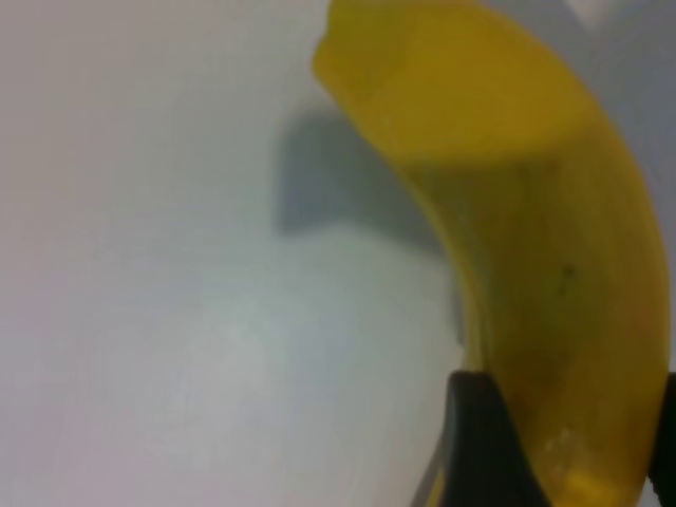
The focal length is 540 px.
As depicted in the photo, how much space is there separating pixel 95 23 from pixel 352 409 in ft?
0.352

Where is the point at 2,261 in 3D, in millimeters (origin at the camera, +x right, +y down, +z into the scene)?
(-79, 5, 128)

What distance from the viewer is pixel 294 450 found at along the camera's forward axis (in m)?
0.134

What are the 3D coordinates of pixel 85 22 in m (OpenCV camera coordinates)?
(-0.057, -0.049, 0.123)

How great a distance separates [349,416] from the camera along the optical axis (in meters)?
0.133

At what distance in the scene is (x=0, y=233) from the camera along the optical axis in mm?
128

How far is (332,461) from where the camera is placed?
0.135 m

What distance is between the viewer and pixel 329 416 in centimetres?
13.3

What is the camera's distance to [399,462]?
13.4 cm

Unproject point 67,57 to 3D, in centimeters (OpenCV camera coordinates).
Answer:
(-6.2, -4.1, 12.3)

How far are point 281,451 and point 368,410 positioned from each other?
0.078 feet

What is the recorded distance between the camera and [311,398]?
0.133 metres

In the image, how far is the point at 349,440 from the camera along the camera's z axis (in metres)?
0.134

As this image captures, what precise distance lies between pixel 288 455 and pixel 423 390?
0.121ft

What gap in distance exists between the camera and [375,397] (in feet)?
0.435
